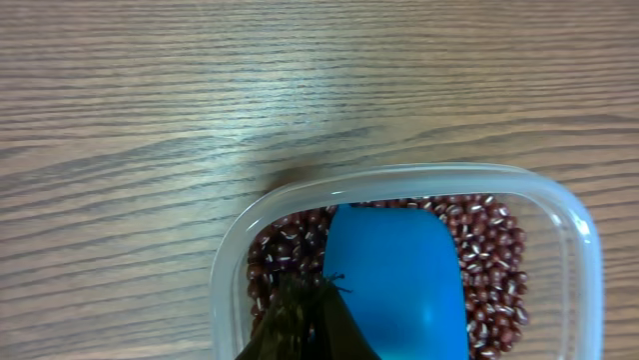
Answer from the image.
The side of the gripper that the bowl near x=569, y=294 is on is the right.
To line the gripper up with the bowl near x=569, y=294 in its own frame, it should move 111mm right and 34mm down.
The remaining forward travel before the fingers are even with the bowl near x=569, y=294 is 36mm.
